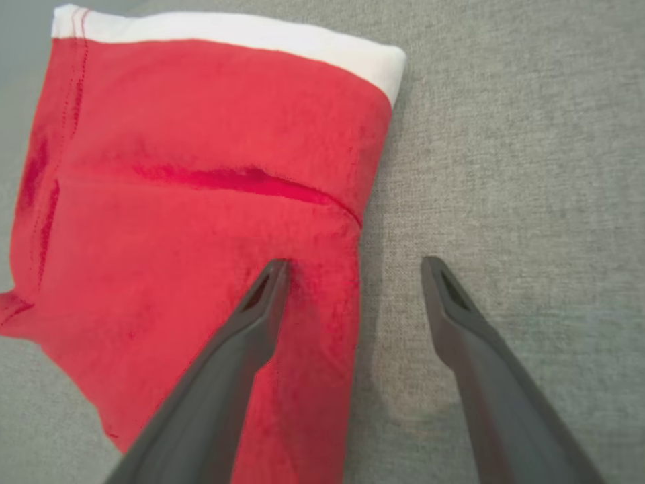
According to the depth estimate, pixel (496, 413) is 2.4in from the camera.
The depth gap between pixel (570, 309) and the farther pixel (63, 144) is 2.1in.
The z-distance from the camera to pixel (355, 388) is 4.5in.
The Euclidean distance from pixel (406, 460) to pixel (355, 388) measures 1.1in.
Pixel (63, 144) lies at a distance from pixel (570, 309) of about 8.1in.
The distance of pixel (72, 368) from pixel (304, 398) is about 3.9in.
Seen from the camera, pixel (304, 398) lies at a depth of 4.0in.
